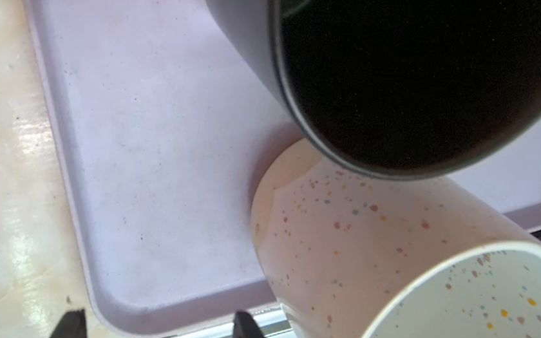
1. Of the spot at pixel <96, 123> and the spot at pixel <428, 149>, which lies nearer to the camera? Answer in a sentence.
The spot at pixel <428, 149> is nearer the lens.
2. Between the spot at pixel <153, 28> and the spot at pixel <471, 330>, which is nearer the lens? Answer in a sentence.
The nearer one is the spot at pixel <153, 28>.
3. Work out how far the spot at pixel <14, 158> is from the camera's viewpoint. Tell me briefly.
17.6 centimetres from the camera.
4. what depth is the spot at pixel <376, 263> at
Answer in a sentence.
It's roughly 16.2 centimetres from the lens.
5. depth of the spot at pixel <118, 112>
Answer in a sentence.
The camera is 18.4 centimetres from the spot at pixel <118, 112>.
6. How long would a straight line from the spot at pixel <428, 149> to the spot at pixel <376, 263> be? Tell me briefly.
About 4.9 centimetres, straight-line.
